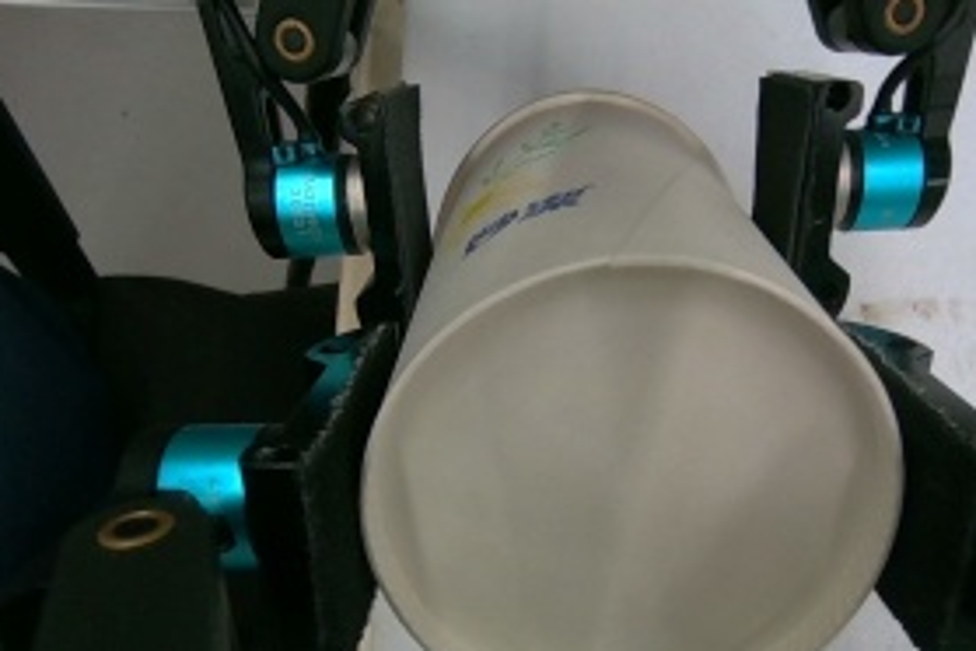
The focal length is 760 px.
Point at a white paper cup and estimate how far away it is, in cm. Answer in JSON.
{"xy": [634, 467], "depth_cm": 7.4}
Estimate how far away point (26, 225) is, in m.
0.426
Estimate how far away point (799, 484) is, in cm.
7.6
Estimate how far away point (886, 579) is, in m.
0.086
